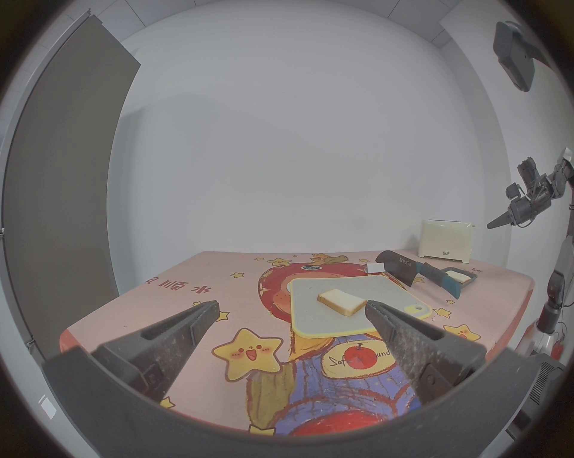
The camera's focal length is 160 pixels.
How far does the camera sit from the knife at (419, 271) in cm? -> 28.3 cm.
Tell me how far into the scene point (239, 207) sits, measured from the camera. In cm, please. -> 62.6 cm.
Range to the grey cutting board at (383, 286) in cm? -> 32.0 cm.
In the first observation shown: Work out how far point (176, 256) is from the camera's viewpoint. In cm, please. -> 62.5 cm.
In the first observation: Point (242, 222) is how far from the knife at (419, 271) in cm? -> 60.9 cm.
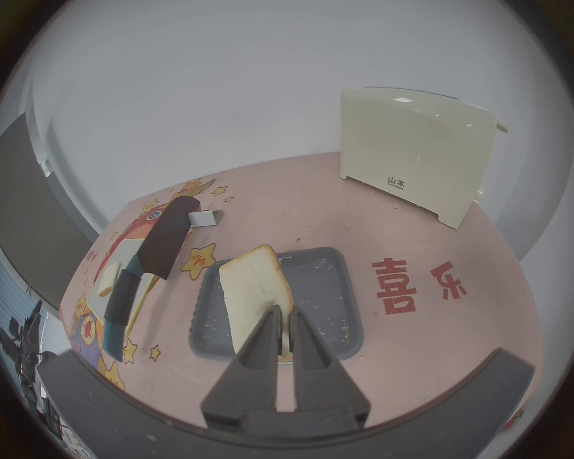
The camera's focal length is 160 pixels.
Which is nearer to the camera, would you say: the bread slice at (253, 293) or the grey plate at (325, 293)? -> The bread slice.
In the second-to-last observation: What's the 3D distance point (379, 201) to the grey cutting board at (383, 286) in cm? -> 47.5 cm.
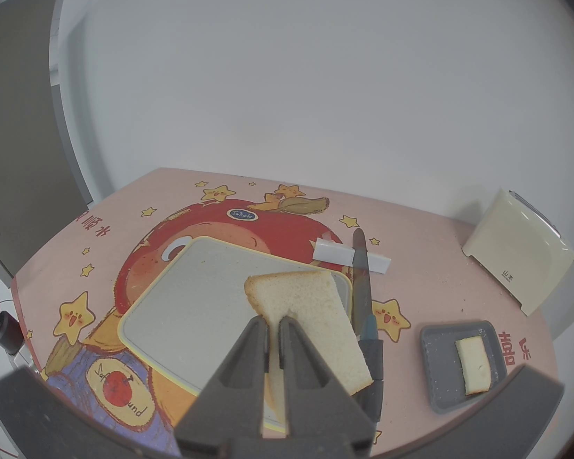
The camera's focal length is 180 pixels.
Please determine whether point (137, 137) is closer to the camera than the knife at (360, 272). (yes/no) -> No.
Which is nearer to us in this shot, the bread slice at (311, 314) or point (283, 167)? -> The bread slice at (311, 314).
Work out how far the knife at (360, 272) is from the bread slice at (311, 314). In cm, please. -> 15.0 cm.
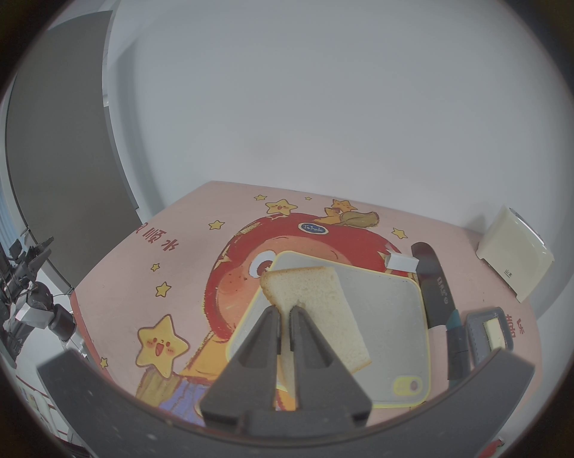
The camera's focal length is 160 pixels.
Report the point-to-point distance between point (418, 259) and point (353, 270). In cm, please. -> 12.8 cm.
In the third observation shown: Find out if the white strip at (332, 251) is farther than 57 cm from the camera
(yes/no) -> No.
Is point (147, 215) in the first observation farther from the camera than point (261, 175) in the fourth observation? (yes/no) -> Yes.
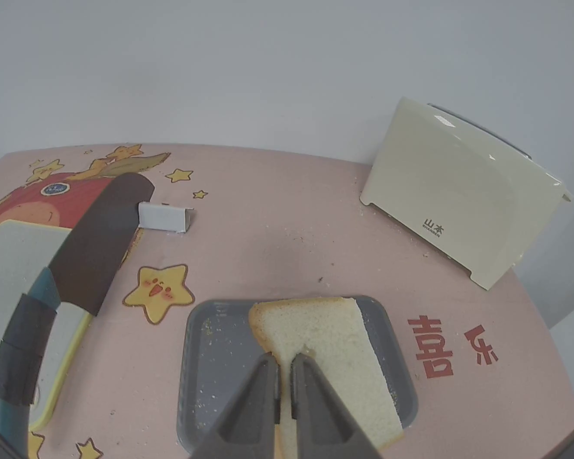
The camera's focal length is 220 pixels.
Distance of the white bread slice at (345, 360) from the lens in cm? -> 8.4 cm.
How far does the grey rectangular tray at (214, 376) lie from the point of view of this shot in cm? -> 12.9 cm.
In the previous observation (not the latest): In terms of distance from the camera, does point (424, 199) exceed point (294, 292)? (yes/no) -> Yes.
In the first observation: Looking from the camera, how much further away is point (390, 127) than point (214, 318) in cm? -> 53.6 cm.
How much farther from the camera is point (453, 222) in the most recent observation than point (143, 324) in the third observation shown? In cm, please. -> 7.2 cm.
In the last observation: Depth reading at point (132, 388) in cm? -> 11.2 cm.
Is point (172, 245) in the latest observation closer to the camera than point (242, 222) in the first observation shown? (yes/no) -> Yes.
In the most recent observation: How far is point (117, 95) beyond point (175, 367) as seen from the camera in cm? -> 20.2 cm.
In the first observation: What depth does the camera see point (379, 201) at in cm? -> 65.7 cm.
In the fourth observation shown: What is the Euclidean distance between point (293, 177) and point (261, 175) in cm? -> 10.8 cm.
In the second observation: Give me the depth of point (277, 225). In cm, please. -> 22.7 cm.
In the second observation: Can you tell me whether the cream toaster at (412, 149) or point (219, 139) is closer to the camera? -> The cream toaster at (412, 149).
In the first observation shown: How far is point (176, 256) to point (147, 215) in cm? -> 26.1 cm.
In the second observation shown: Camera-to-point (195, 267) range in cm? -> 19.9 cm.
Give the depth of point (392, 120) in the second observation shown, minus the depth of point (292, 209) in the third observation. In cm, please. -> -23.2 cm.
